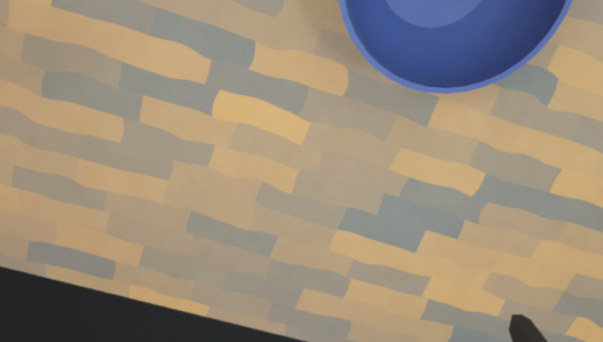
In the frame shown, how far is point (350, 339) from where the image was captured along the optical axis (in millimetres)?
402

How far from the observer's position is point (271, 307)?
1.272ft

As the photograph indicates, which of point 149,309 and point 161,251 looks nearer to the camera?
point 161,251

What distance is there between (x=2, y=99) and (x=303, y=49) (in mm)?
181

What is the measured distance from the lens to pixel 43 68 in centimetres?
31.1

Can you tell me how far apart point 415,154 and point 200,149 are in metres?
0.135

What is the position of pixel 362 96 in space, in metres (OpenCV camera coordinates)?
(0.037, -0.045, 0.325)

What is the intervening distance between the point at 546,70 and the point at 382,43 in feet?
0.349

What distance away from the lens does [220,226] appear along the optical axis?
1.177 feet

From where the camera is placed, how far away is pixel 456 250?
0.372 meters

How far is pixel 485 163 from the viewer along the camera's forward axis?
34.6cm

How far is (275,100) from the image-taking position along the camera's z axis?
0.324 meters

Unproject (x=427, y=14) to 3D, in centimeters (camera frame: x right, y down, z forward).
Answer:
(7.0, -8.7, 30.2)

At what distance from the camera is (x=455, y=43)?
0.301 m

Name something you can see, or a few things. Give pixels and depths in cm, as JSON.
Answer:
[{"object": "bowl", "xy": [454, 13], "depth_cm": 30.2}]

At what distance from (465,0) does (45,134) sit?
0.849ft
